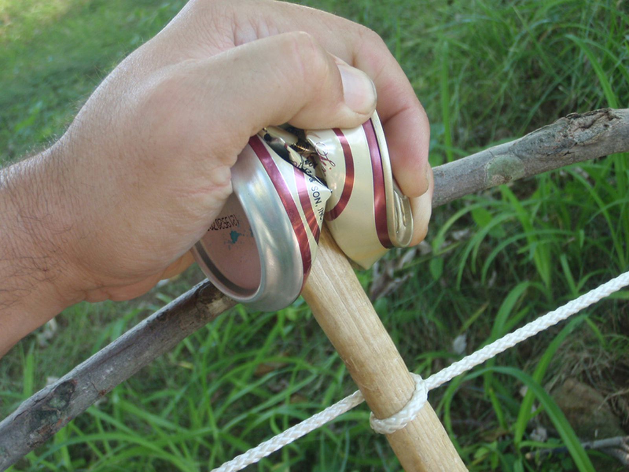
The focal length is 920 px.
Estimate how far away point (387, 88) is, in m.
0.43
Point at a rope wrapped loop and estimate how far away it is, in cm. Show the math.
Position in the image: (404, 412)
Edges: (377, 432), (426, 387)
Span in the image = sqrt((426 - 377)^2 + (432 - 387)^2) = 67 px
Physical span: about 2.9 cm
Distance = focal length * physical span / span in the image = 920 * 2.9 / 67 = 39.8 cm
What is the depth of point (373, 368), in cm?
39.7
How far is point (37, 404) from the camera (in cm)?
41.4
